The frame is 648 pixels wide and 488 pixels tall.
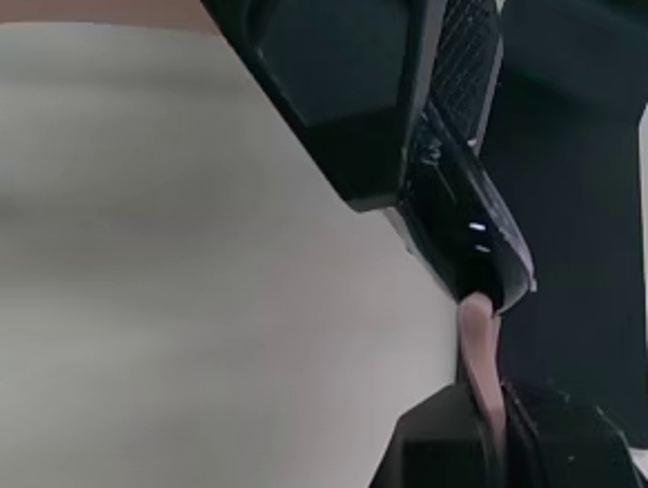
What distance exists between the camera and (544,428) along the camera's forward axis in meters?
0.07

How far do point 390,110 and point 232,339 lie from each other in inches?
3.57

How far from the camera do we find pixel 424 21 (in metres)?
0.08

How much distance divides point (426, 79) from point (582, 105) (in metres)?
0.16

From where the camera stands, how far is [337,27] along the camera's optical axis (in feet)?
0.26

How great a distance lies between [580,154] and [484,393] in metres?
0.15

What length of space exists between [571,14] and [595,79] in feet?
0.06

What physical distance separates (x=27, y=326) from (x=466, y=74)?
9.0cm

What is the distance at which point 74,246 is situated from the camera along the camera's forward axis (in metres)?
0.16

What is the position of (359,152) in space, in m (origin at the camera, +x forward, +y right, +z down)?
(0.082, 0.003, -0.008)

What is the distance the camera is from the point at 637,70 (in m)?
0.23

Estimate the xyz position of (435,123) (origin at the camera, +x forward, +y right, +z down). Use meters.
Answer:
(0.087, 0.011, -0.012)

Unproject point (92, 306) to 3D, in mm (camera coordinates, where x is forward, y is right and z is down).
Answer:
(154, -40, 11)

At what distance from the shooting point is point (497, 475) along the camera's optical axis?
73mm

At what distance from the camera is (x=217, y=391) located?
0.16 metres

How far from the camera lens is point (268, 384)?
162 millimetres

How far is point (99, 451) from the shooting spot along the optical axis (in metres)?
0.15
